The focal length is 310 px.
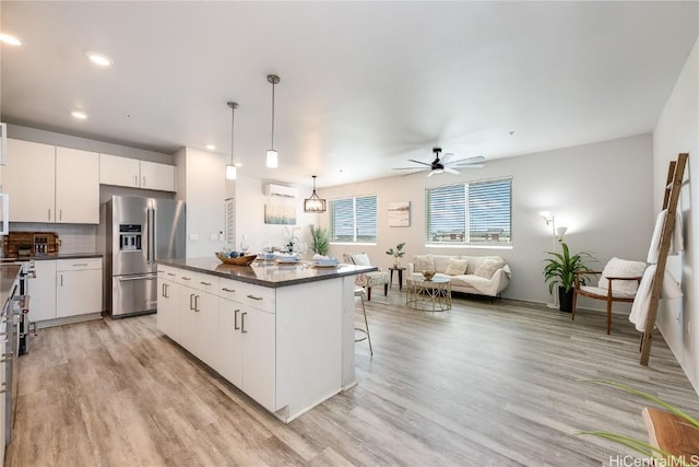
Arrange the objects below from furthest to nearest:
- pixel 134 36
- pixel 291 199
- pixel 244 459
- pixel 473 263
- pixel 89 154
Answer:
pixel 291 199
pixel 473 263
pixel 89 154
pixel 134 36
pixel 244 459

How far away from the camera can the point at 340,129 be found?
13.7ft

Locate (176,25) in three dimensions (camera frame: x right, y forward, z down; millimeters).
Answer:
(-1225, 2162, -1469)

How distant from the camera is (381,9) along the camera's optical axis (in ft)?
6.57

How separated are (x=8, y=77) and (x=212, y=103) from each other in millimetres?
1696

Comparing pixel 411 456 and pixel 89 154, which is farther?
pixel 89 154

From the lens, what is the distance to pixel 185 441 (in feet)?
6.06

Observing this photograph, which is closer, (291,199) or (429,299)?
(429,299)

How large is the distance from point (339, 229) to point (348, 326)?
6.35 m

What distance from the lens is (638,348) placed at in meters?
3.26

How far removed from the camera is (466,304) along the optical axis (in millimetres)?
5293

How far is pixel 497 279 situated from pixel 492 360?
253cm

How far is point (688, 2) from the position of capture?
1.96 meters

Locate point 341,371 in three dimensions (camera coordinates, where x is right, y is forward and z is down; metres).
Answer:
(-0.06, 2.42, 1.09)

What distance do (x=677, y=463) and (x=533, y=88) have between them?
130 inches

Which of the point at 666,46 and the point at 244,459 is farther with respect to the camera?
the point at 666,46

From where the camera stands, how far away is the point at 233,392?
2.40 meters

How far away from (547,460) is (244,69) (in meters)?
3.53

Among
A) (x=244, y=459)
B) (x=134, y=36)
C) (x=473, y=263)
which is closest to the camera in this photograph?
(x=244, y=459)

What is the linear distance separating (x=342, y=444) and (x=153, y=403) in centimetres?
146

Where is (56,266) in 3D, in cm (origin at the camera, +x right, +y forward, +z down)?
(-387, 403, 43)

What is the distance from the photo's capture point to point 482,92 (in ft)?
10.2

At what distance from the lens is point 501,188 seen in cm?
580
